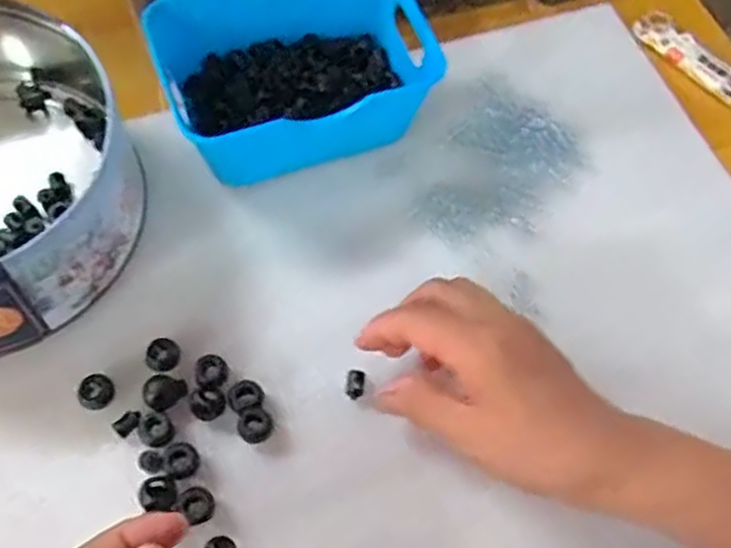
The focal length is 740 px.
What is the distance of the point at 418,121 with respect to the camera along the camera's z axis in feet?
1.54

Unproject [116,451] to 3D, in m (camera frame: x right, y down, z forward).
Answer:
(-0.122, 0.088, 0.366)

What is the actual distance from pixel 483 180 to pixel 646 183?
0.344 feet

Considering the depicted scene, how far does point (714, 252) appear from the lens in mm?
437

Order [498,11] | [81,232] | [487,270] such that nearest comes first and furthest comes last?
[81,232] < [487,270] < [498,11]

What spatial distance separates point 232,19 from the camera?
0.45m

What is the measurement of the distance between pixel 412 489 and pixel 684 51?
0.36 meters

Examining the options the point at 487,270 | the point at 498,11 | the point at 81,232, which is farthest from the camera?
the point at 498,11

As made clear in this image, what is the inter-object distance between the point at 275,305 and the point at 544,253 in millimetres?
161

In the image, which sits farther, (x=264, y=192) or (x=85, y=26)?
(x=85, y=26)

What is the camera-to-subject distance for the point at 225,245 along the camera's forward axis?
427 mm

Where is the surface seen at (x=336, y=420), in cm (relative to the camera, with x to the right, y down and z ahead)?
(-1.5, 7.6, 38.4)

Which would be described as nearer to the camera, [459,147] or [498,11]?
[459,147]

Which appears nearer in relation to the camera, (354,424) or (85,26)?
(354,424)

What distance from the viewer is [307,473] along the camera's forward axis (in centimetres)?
37.5

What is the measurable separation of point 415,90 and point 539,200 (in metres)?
0.10

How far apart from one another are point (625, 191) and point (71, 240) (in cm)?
32.2

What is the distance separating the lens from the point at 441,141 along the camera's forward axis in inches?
18.10

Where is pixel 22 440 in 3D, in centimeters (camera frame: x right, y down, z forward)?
(-16.8, 8.1, 36.4)

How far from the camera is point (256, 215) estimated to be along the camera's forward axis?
0.44 meters

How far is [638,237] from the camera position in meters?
0.45

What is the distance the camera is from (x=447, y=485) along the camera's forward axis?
1.225ft

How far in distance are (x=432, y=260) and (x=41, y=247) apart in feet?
0.68
